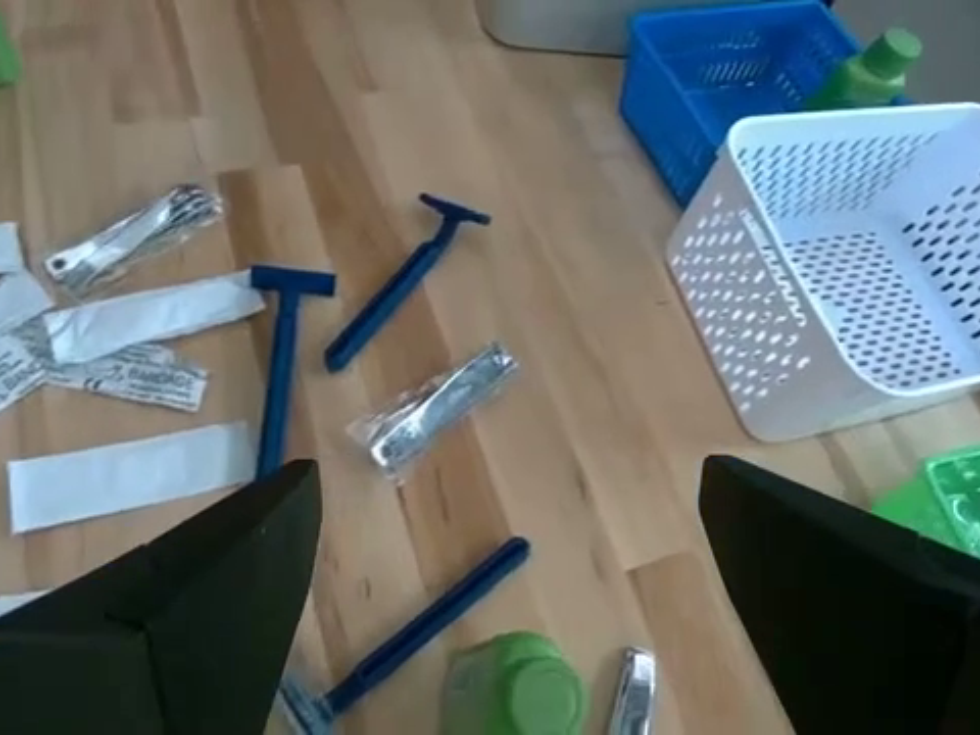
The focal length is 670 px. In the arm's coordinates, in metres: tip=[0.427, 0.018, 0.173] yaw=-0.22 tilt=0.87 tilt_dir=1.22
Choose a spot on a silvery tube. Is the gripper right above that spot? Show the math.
Silvery tube: pixel (444, 405)
Where the gripper would land: (423, 628)
Offset right in the picture ~ 0.006 m
Offset up in the picture ~ 0.095 m
Picture right, in the arm's axes = (cos(yaw), sin(yaw)) = (cos(-0.22), sin(-0.22)) = (0.976, -0.218)
Picture up, in the arm's axes = (-sin(yaw), cos(yaw)) = (0.218, 0.976)
Move = offset right * picture right + offset up * picture up = 0.006 * (0.976, -0.218) + 0.095 * (0.218, 0.976) = (0.027, 0.091) m
New position = tip + move = (0.427, 0.018) + (0.027, 0.091) = (0.454, 0.109) m
Length of the move = sqrt(0.027**2 + 0.091**2) = 0.095 m
Lined up (within 0.02 m)? 0.095 >= 0.02, so no
